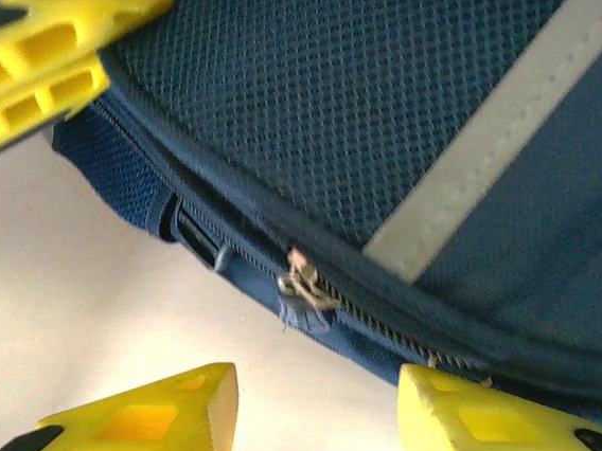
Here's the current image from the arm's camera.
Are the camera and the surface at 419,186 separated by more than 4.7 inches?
no
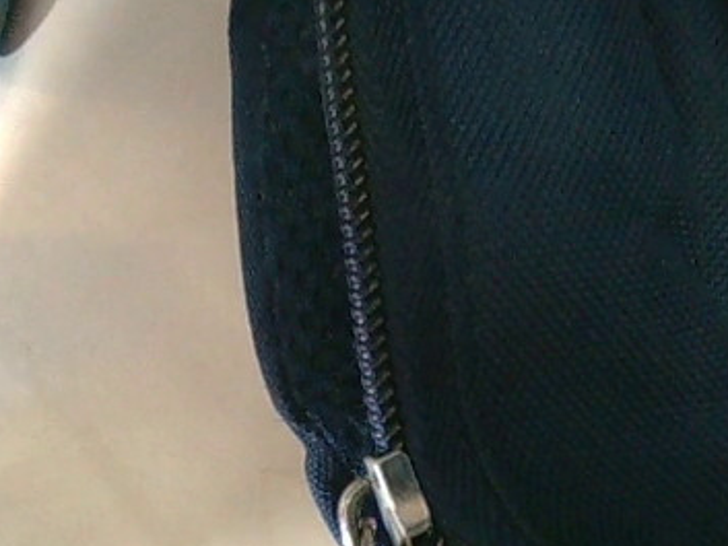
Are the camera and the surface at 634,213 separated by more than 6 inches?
no
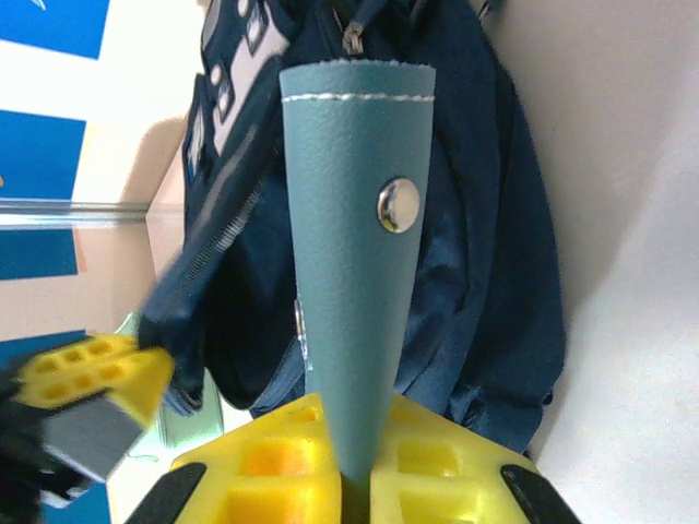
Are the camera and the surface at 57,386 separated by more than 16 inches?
no
